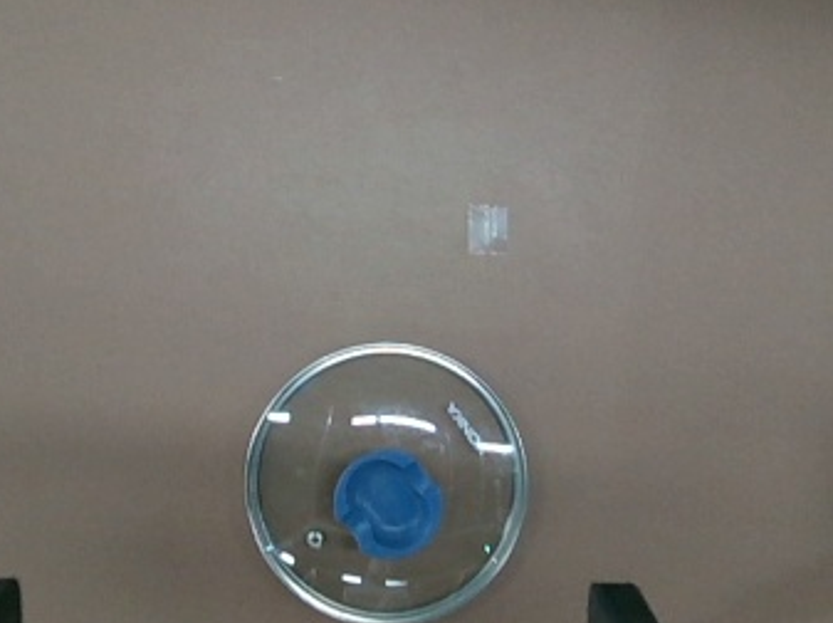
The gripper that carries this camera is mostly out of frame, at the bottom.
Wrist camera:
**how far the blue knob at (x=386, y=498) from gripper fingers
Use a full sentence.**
The separation between the fingertips and the blue knob at (x=386, y=498) measures 15.4 inches.

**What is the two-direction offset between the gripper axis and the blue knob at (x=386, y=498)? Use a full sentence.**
Aligning the claw with the blue knob at (x=386, y=498) in the gripper frame takes 0.8 inches right and 4.7 inches down.

